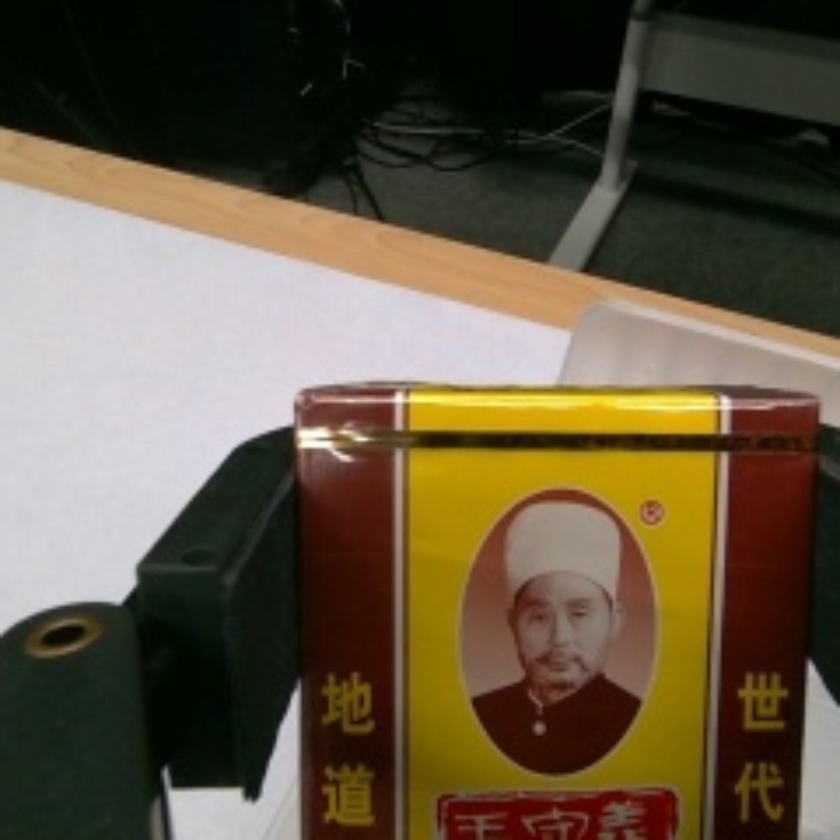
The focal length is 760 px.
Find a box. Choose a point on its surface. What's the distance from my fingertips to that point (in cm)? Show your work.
Where the fingertips would meet: at (541, 463), depth ≈ 11.2 cm
Box: at (558, 533), depth ≈ 8.5 cm
Forward = object depth - fingertip depth = 8.5 - 11.2 = -2.7 cm
Right of the fingertips ≈ 0.0 cm
Down from the fingertips ≈ 0.6 cm
Distance = sqrt(forward^2 + right^2 + down^2) = sqrt((-2.7)^2 + 0.0^2 + 0.6^2) = 2.8 cm
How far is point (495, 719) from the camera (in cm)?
8.6
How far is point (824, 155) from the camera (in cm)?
188.7
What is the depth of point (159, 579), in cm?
6.4
